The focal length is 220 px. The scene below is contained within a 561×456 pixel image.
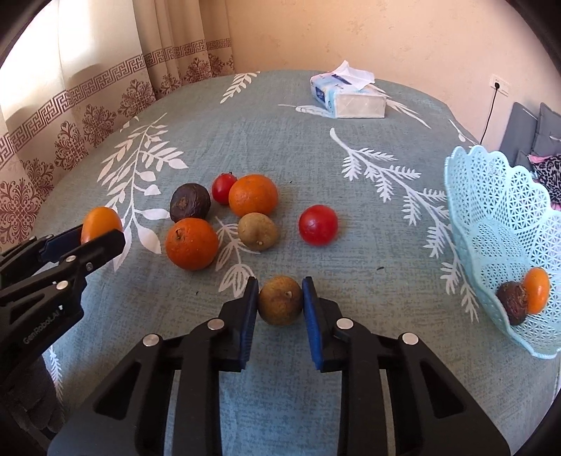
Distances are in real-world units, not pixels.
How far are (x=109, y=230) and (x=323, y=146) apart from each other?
23.1 centimetres

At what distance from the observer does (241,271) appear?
0.150 m

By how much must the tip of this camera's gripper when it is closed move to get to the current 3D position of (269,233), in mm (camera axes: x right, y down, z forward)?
(-7, -34, 18)

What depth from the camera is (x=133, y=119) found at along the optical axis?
0.391 metres

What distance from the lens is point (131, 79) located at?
0.380 meters

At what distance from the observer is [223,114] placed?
323 mm

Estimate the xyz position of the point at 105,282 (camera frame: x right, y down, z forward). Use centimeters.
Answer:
(-15.5, 4.7, 14.4)

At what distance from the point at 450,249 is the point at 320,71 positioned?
478 mm

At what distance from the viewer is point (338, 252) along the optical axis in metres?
0.152

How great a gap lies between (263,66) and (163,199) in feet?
3.425

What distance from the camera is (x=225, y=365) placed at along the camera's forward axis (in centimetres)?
6.4

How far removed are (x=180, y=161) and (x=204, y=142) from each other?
1.82 inches

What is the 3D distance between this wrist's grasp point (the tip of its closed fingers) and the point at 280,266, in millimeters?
23

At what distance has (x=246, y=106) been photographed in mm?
336

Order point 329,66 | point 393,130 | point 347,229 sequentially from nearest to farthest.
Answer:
point 347,229, point 393,130, point 329,66

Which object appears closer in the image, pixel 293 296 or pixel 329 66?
pixel 293 296

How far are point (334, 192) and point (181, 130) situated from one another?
0.902ft

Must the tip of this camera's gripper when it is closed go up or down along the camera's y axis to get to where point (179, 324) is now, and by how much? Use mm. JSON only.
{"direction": "down", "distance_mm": 27}

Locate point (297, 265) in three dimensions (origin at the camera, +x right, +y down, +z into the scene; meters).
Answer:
(0.014, 0.024, 0.149)

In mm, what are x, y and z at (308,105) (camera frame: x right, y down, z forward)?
(53, -216, 326)

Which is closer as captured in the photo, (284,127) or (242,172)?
(242,172)

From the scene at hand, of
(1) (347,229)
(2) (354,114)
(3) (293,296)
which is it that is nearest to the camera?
(3) (293,296)

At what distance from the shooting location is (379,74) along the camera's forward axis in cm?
77.2

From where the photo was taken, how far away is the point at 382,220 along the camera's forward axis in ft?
0.547

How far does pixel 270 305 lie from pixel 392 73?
1181 mm

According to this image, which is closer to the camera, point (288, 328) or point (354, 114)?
point (288, 328)

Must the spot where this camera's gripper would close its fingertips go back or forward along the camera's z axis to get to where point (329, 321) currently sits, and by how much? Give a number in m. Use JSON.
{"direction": "back", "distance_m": 0.047}
